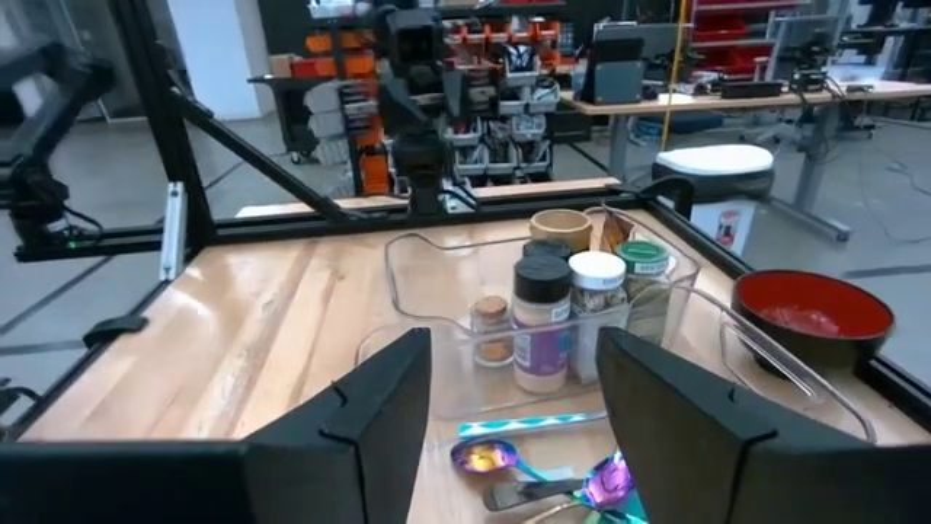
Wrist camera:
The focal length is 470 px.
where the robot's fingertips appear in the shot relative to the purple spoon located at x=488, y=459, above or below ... above
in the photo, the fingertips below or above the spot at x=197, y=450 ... above
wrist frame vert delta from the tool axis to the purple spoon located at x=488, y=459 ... 18.9 cm down
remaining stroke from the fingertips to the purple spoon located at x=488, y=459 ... 16.6 cm
